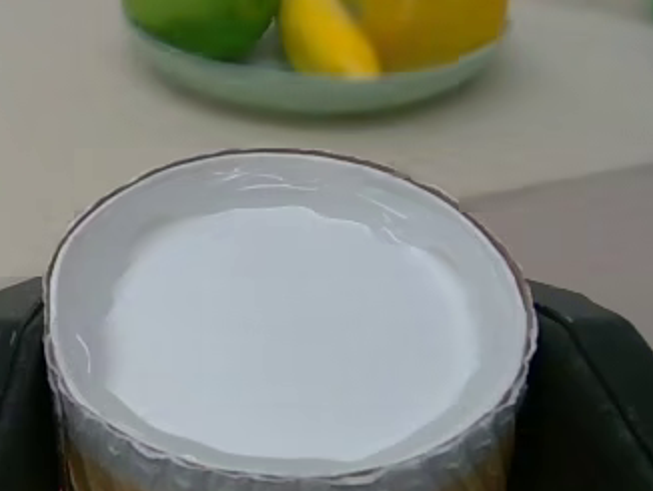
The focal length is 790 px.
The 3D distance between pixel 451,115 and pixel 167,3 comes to 0.13m.
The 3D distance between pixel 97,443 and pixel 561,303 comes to 0.05m.
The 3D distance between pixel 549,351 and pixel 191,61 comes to 0.28m.
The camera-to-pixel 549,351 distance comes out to 0.08m.
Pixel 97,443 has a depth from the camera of 0.07m.
